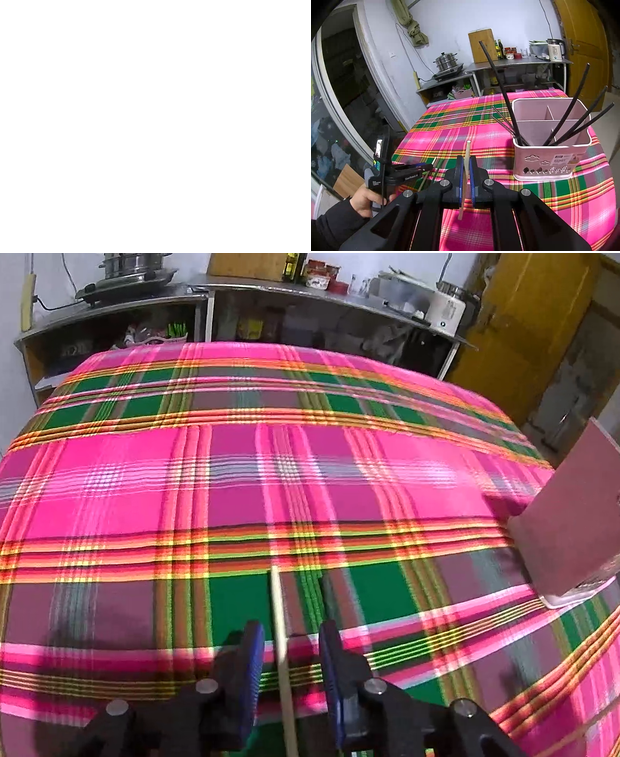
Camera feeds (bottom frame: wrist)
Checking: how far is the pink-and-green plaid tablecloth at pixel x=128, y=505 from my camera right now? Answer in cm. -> Maybe 16 cm.
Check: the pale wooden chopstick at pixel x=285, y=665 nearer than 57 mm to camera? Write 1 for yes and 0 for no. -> 0
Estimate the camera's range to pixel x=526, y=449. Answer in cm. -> I'd say 42 cm.
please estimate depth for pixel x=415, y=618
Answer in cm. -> 16 cm.
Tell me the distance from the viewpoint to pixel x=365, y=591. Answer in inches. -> Around 6 in.
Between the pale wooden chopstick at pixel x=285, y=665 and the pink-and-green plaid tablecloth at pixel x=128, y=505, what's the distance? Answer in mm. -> About 133 mm, straight-line.
